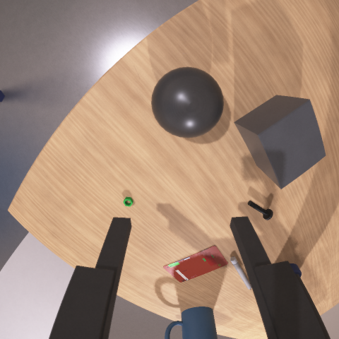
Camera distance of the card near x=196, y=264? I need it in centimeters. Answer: Approximately 25.6 cm.
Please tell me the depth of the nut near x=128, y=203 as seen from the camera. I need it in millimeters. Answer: About 210 mm.
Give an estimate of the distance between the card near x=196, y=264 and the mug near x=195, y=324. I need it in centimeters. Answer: Somewhere around 16.2 cm.
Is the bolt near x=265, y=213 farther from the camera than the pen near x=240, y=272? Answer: No.
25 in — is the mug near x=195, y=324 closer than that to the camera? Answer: Yes.
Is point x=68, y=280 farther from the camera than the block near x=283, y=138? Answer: Yes.
